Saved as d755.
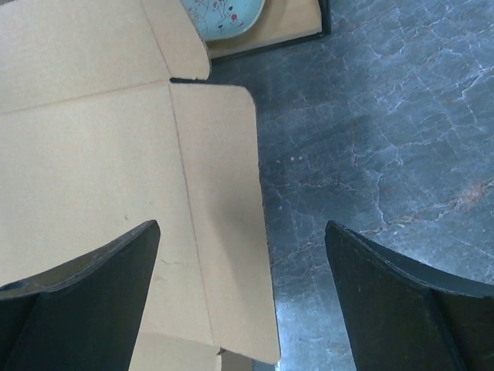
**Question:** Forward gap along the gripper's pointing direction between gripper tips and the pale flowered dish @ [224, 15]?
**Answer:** 0.224 m

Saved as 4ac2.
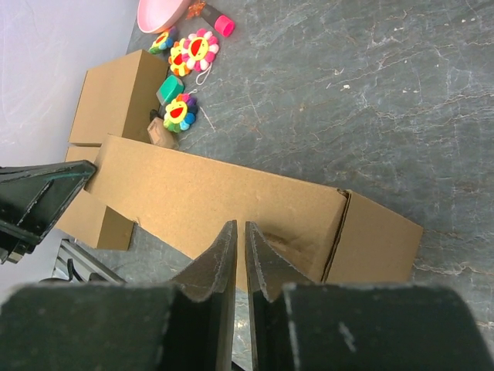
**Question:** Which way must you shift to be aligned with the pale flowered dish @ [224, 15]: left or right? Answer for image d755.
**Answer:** left

